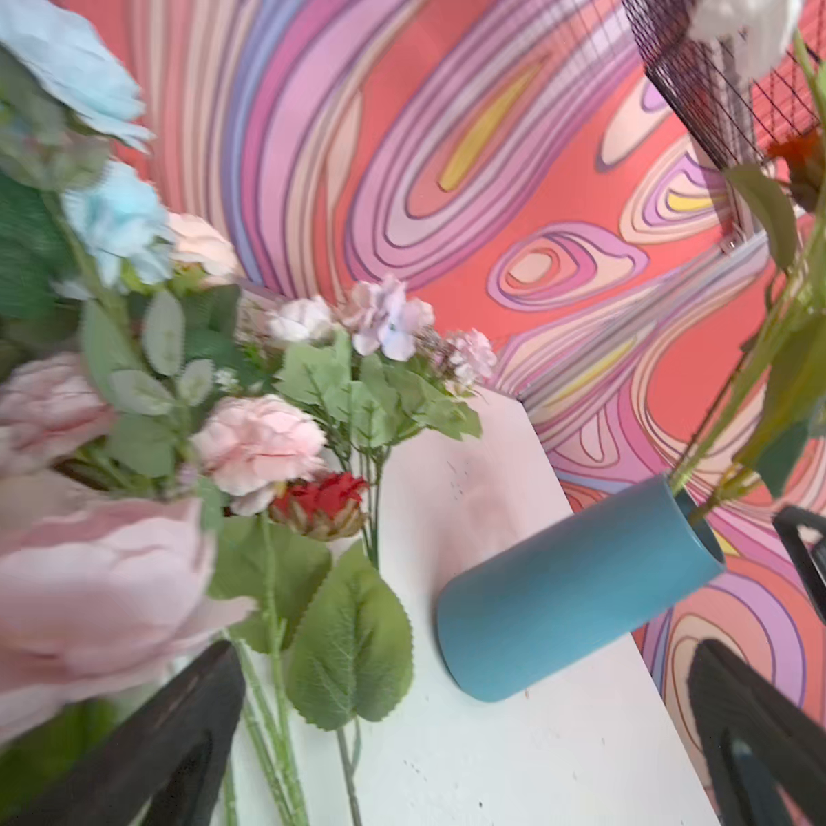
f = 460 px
Would tapping the blue vase from the right move it closer to the middle of the image? Answer in JSON.
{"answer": "yes"}
Compared with the blue vase, which side edge of the frame is the green leaf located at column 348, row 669 farther from, left or right? Answer in JSON.
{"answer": "right"}
If a tool sits on the right side of the green leaf in the camera's view and pushes it sideways, will the green leaf move away from the gripper? Answer in JSON.
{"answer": "yes"}
